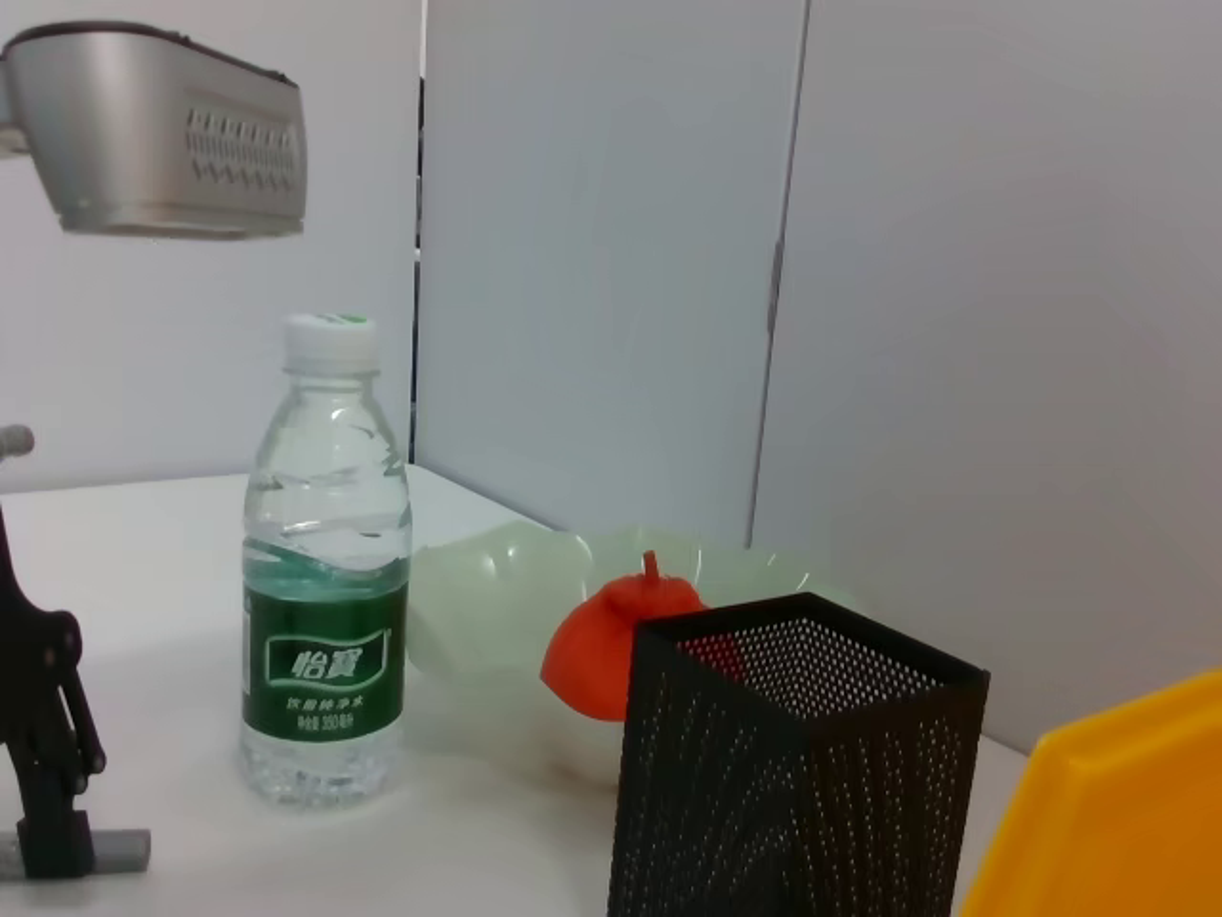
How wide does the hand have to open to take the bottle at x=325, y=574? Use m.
The estimated width of the bottle at x=325, y=574 is 0.058 m.
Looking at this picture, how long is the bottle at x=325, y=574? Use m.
Tip to tip, the bottle at x=325, y=574 measures about 0.178 m.
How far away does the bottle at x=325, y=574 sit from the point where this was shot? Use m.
The bottle at x=325, y=574 appears at a camera distance of 0.406 m.
